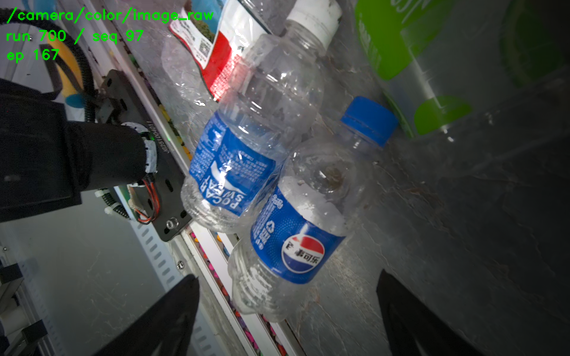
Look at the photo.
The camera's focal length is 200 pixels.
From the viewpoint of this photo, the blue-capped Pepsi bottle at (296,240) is twelve centimetres away.
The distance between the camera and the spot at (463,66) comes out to nine centimetres.
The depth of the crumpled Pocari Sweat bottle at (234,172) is thirteen centimetres.
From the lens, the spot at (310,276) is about thirteen centimetres away.
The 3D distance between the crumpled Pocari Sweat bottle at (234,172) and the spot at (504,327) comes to twenty-one centimetres.
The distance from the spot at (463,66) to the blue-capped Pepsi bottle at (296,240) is eleven centimetres.
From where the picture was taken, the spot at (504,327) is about thirteen centimetres away.
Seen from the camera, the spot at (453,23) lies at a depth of eight centimetres.
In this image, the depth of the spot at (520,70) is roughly eight centimetres.
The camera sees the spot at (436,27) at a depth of nine centimetres.
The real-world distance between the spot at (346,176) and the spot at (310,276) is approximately seven centimetres.
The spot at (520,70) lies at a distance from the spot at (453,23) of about three centimetres.
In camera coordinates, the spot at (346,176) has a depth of eleven centimetres.
